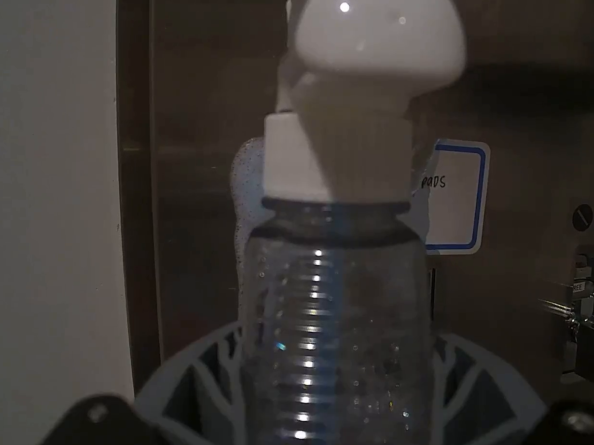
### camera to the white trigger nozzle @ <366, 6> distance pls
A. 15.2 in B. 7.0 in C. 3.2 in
C

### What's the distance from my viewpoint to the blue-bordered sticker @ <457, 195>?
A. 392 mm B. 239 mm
B

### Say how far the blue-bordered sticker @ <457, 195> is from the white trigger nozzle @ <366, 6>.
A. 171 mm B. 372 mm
A

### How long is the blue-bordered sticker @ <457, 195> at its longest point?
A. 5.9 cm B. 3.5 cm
A

